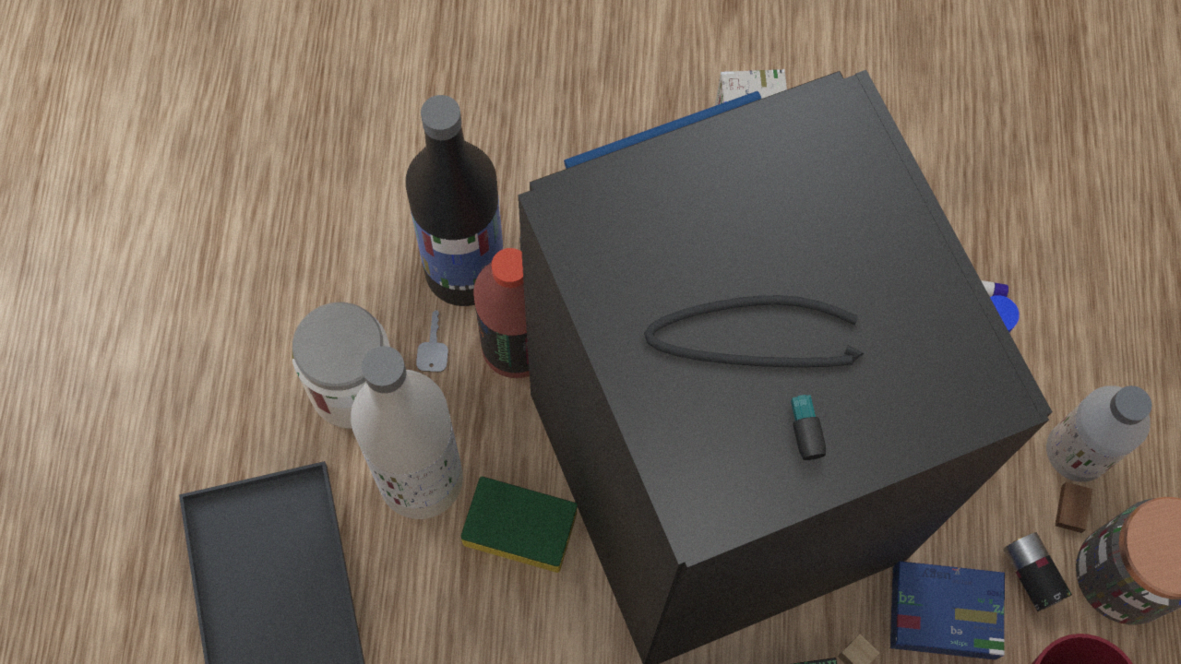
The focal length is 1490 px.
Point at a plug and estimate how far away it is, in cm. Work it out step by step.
Pixel: (807, 429)
Edges: (800, 396), (814, 459)
Size in pixels = sqrt((814 - 800)^2 + (459 - 396)^2) = 65 px
True size ≈ 4.0 cm
Depth = focal length * true size / size in pixels = 1490 * 4.0 / 65 = 91.7 cm
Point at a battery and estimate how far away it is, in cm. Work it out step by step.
Pixel: (1037, 571)
Edges: (1018, 538), (1055, 603)
Size in pixels = sqrt((1055 - 1018)^2 + (603 - 538)^2) = 75 px
True size ≈ 6.2 cm
Depth = focal length * true size / size in pixels = 1490 * 6.2 / 75 = 123.2 cm
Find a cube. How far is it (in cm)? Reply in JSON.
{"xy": [858, 652], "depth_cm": 126.4}
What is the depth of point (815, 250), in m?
0.966
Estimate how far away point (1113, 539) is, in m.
1.225
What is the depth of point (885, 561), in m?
1.256
